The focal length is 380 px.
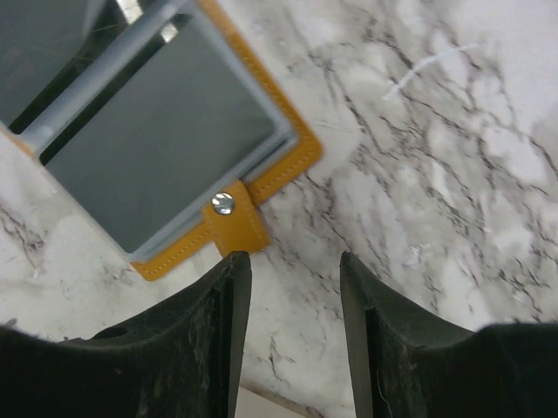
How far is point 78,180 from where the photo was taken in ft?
0.528

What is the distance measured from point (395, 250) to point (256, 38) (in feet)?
0.352

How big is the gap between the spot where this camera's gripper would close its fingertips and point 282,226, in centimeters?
2.6

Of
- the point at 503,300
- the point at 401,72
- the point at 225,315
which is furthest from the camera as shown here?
the point at 503,300

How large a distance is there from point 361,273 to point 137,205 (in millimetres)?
99

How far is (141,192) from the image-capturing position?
16.0 centimetres

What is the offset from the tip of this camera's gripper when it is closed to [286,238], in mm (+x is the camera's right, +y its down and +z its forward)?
(-2, -6, 24)

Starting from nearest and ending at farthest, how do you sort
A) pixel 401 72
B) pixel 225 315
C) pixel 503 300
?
pixel 225 315
pixel 401 72
pixel 503 300

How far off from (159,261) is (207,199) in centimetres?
4.1

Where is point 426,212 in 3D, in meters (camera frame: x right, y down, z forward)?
(0.065, 0.001, 0.162)

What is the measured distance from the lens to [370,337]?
0.072 meters

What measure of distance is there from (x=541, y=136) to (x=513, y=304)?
0.079 meters

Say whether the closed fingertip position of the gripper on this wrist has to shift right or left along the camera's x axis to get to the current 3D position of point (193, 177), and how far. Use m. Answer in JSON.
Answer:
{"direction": "left", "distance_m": 0.041}

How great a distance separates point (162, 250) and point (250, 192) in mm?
48

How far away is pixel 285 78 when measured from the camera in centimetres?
15.2

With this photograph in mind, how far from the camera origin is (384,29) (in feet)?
0.466

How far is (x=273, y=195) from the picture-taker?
0.167m

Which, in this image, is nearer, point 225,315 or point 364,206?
point 225,315

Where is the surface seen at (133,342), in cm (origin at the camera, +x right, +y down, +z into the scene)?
(-2.4, 2.2, 6.3)

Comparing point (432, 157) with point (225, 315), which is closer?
point (225, 315)

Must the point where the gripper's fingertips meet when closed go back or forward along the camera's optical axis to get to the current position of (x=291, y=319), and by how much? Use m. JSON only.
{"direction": "forward", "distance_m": 0.037}

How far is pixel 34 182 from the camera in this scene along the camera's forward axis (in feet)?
0.583

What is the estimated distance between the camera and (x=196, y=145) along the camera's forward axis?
0.501ft

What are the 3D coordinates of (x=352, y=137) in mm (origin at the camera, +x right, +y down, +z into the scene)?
(31, -30, 156)

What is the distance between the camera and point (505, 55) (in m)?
0.140

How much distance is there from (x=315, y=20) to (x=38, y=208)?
149 mm

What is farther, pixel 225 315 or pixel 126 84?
pixel 126 84
